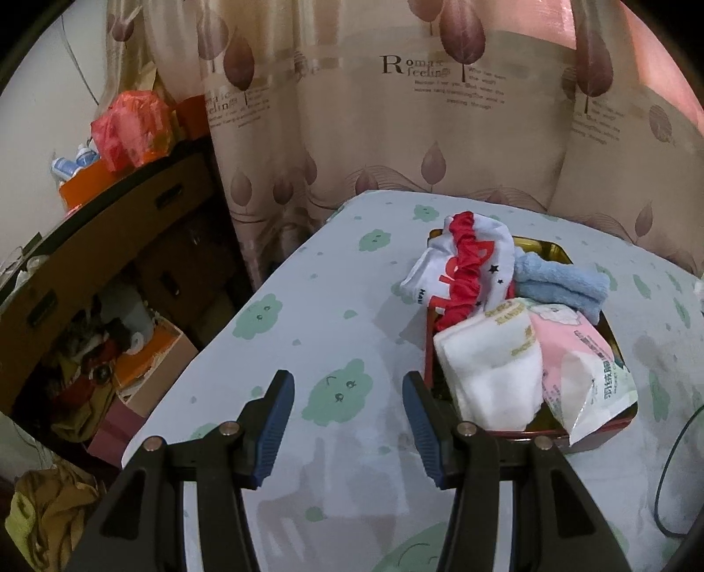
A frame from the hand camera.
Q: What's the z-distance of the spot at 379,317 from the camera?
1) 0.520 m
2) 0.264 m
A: 2
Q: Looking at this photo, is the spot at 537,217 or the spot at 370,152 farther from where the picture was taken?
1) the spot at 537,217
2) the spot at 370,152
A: 2
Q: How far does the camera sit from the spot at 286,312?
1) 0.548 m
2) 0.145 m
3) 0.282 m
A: 3
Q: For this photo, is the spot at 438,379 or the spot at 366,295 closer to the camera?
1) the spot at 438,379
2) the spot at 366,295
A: 1
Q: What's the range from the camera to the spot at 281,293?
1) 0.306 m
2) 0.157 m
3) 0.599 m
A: 1
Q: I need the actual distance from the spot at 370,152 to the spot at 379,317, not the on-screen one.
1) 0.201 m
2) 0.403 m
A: 2
